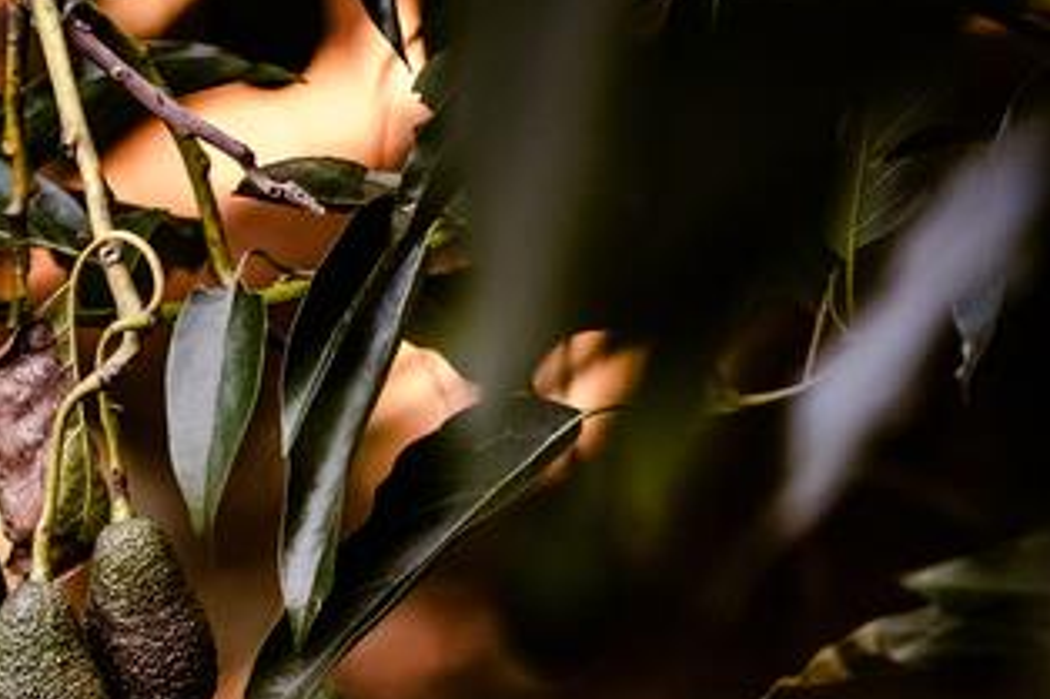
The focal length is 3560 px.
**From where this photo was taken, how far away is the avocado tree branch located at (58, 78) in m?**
Roughly 1.30 metres from the viewpoint.

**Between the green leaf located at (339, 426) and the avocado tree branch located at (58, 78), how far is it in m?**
Roughly 0.17 metres.

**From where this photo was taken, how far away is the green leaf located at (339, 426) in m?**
1.27 metres.

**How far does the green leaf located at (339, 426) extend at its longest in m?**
0.15 metres, roughly.

